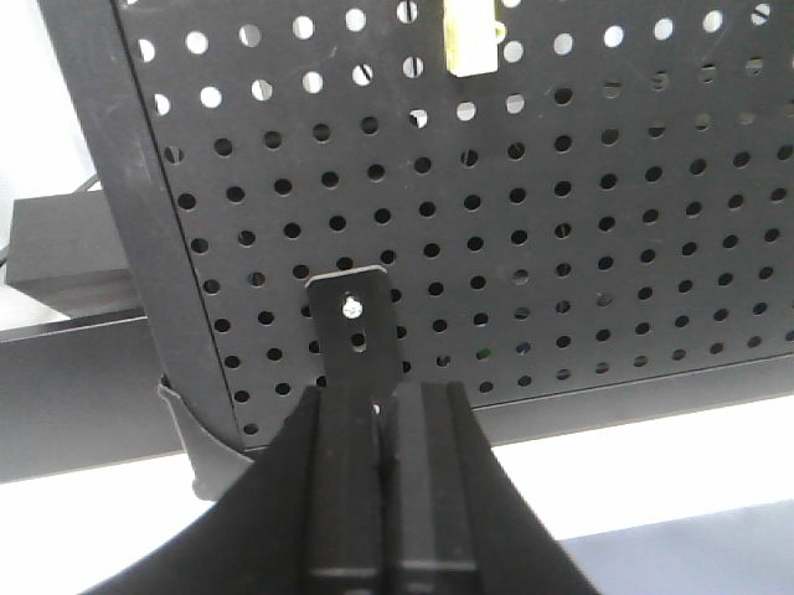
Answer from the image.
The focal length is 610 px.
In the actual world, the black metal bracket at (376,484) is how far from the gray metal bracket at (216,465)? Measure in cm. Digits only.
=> 18.2
